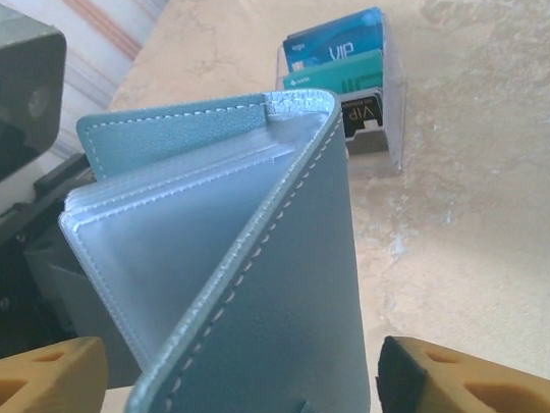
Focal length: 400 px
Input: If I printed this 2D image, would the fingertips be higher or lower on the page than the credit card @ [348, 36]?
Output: Lower
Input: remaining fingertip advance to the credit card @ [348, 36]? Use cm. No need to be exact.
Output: 31 cm
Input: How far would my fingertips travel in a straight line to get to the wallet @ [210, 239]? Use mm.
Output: 29 mm
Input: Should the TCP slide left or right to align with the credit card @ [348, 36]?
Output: Right
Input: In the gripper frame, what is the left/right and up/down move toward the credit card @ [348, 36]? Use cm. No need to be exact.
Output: Right: 9 cm, up: 5 cm
